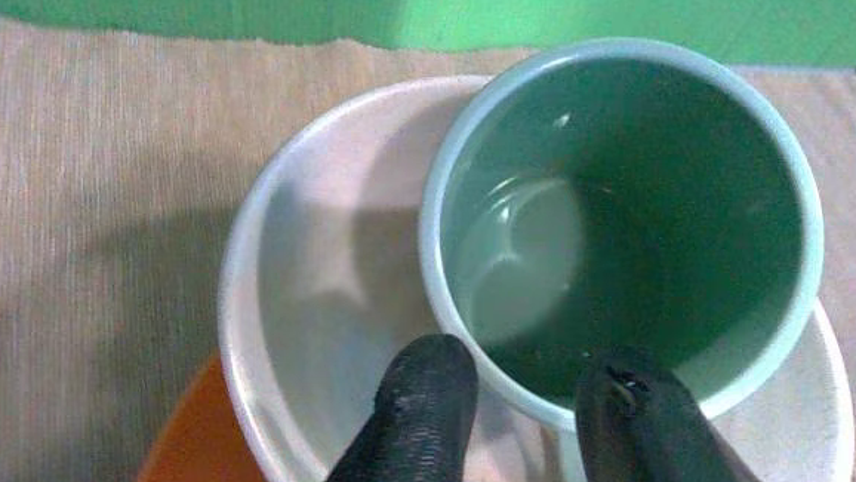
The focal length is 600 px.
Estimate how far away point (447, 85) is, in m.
0.18
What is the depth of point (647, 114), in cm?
15.5
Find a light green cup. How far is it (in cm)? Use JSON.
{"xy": [622, 197], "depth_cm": 18.2}
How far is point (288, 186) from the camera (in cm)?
15.5
